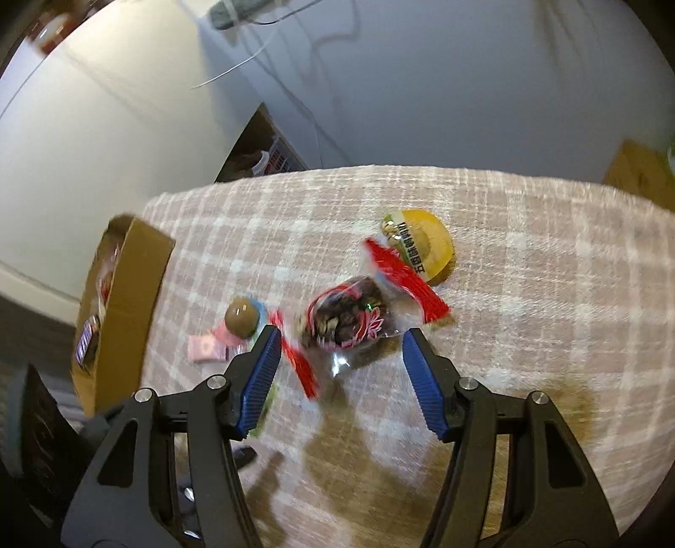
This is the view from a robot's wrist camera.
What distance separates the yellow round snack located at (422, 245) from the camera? approximately 12.8 cm
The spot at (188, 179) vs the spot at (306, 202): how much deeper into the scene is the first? approximately 26.5 cm
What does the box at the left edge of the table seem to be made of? Brown cardboard
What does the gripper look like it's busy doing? It seems to be picking up or placing a small wrapped item on a cloth-covered table.
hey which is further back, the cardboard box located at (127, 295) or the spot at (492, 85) the spot at (492, 85)
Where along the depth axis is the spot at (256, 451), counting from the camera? approximately 14.2 cm
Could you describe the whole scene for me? A black gripper with blue pads is positioned around a clear wrapped item with red ends, above a table with a beige and white checked cloth. A round yellow item and a few other small things lie nearby, and an open box stands on the left. Behind the table are pale surfaces and some thin wires.
